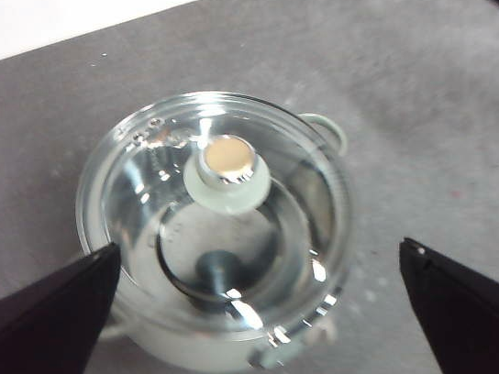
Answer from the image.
- the lid L/R: left
- axial distance tip to the lid (meters): 0.182
